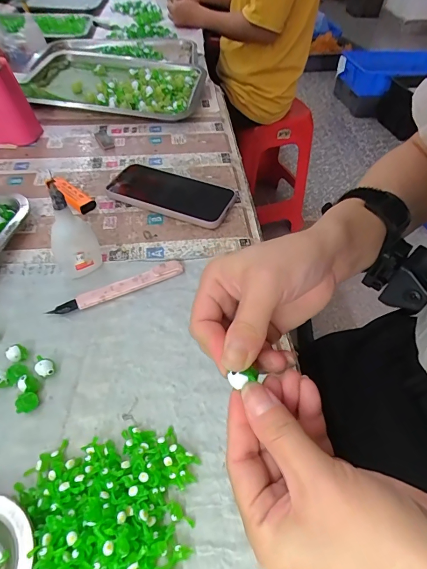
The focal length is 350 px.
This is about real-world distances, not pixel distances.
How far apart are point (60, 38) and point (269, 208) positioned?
95.2 cm

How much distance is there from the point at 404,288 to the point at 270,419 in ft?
0.53

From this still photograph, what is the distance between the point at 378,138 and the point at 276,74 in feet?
5.51

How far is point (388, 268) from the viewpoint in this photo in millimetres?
279

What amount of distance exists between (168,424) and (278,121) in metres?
1.24

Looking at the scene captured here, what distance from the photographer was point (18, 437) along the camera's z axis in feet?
0.90

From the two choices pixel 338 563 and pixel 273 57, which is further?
pixel 273 57

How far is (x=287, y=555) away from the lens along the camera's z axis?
143 millimetres

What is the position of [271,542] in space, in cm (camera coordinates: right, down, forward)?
(2.4, 10.6, 14.6)

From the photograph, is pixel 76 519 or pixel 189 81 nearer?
pixel 76 519

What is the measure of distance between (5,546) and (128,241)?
0.968 feet

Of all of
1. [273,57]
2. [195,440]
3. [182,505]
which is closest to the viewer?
[182,505]

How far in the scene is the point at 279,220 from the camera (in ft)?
5.23

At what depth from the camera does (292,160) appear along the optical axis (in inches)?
85.25

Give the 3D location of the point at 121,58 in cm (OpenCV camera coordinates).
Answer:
(-19.1, -46.9, 73.6)

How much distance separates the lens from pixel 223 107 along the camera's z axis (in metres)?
0.66

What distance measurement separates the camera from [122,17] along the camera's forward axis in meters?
1.04

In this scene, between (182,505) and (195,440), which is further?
(195,440)

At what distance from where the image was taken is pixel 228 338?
0.625 feet

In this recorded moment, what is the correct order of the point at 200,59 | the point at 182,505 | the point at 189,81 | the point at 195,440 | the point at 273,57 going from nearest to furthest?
the point at 182,505
the point at 195,440
the point at 189,81
the point at 200,59
the point at 273,57

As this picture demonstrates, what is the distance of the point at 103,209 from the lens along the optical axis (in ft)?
1.52

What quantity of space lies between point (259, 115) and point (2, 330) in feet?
3.57

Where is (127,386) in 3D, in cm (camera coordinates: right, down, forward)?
(-7.3, 8.6, 30.2)
